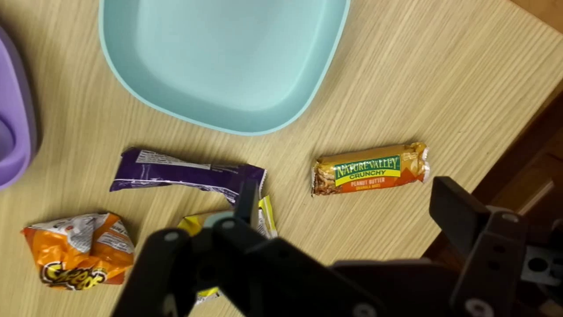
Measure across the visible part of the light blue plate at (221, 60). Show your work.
Physical size: about 18.0 cm
Edge pixels: (111, 67), (327, 67)
Apparent size = 327 - 111 = 216 px
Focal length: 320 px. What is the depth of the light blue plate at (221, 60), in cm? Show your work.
Depth = focal length * physical size / apparent size = 320 * 18.0 / 216 = 26.7 cm
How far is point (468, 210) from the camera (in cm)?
12.5
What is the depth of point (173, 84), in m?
0.301
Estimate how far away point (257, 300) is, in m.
0.096
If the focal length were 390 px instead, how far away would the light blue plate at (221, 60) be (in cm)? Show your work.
Depth = focal length * physical size / apparent size = 390 * 18.0 / 216 = 32.5 cm
